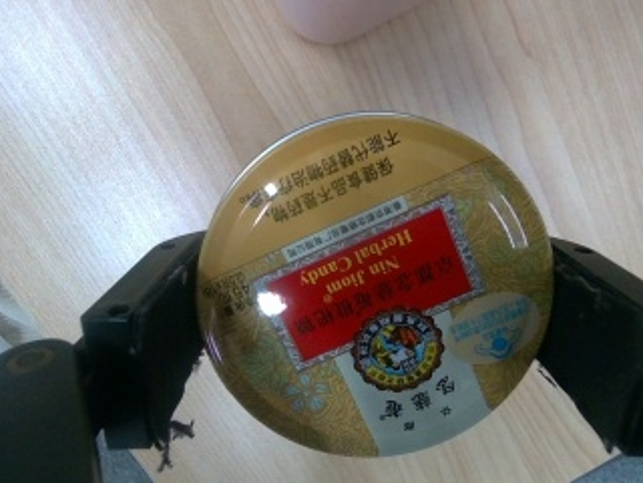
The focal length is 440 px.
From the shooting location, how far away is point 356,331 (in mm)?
82

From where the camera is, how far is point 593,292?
76mm

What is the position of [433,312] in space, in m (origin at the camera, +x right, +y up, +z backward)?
(0.021, -0.014, -0.082)

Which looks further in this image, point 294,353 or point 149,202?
point 149,202

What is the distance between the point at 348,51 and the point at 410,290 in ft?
0.46

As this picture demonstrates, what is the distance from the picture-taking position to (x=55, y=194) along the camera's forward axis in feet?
0.61

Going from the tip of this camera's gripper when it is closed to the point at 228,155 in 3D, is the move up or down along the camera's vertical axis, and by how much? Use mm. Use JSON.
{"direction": "up", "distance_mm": 46}

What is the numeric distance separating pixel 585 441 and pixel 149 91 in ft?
0.96

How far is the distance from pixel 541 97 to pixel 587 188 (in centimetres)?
5.2

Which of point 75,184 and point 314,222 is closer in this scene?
point 314,222

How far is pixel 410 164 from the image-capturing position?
7.8cm

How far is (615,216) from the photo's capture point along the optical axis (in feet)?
0.73

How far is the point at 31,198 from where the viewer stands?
184 millimetres

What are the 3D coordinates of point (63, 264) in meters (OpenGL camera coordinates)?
(-0.113, -0.010, -0.191)

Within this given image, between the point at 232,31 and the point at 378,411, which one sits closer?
the point at 378,411

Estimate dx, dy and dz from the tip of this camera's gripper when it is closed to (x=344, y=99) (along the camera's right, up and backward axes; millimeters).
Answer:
(1, 71, -81)

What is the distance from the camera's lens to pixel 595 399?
3.01 inches

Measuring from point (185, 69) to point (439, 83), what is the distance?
111mm

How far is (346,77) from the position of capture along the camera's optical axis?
191mm

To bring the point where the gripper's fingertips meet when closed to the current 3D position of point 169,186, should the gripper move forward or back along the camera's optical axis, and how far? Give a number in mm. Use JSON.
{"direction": "forward", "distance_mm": 78}

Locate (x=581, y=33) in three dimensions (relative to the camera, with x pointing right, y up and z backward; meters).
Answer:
(0.121, 0.097, -0.202)

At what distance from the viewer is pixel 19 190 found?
182 millimetres

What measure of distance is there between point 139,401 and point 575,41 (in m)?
0.23

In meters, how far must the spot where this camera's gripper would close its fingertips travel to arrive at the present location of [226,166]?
0.10
